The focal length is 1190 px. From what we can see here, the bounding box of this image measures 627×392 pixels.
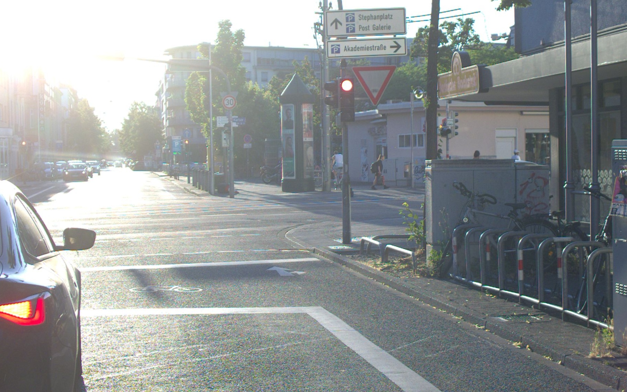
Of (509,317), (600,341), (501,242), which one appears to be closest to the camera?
(600,341)

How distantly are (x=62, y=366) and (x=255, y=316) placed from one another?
23.4 feet

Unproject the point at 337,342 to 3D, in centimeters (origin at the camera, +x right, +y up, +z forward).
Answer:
(21, -126, 1031)

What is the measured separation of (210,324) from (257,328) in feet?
1.83

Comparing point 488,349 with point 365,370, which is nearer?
point 365,370

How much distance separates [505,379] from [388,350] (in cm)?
147

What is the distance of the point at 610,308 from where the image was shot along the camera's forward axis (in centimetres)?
1094

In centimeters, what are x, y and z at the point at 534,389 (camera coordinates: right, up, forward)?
(153, -134, 827)

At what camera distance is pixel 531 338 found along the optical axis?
10236 mm

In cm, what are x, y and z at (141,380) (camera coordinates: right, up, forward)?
(-122, -130, 845)

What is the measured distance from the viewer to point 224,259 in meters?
19.1

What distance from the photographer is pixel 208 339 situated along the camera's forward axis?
1048cm

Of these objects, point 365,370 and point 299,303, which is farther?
point 299,303

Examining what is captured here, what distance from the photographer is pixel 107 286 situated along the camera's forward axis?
1480 centimetres

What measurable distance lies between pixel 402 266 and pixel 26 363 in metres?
12.6

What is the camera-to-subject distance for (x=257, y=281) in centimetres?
1562

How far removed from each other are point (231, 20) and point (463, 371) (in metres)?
51.3

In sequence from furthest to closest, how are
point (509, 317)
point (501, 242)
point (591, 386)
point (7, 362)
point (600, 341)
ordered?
1. point (501, 242)
2. point (509, 317)
3. point (600, 341)
4. point (591, 386)
5. point (7, 362)

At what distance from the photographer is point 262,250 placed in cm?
2135

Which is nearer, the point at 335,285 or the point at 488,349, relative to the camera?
the point at 488,349

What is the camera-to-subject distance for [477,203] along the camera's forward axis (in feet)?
49.6

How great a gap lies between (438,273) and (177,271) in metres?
3.94

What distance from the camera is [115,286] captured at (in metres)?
14.8
